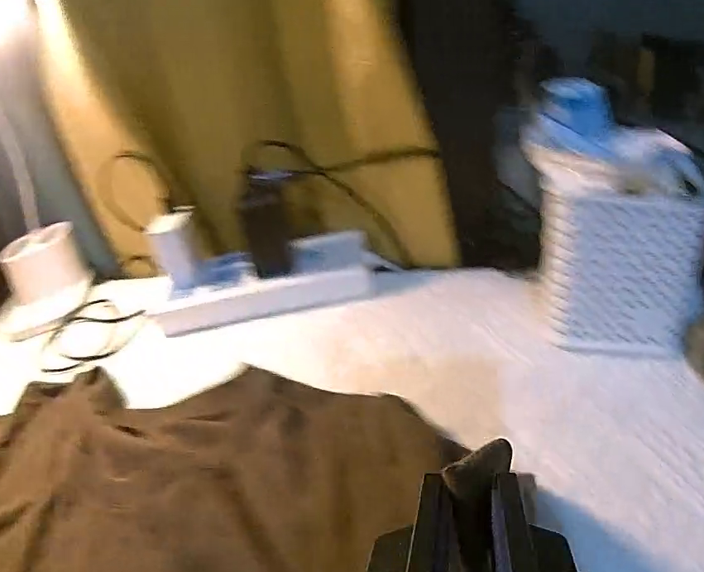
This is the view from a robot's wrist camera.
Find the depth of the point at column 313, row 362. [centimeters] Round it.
35

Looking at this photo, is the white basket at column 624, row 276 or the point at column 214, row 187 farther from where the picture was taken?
point at column 214, row 187

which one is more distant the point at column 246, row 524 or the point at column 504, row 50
point at column 504, row 50

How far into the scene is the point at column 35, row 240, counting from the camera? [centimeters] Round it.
48

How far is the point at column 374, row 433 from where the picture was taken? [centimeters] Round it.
28

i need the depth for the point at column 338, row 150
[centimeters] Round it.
39

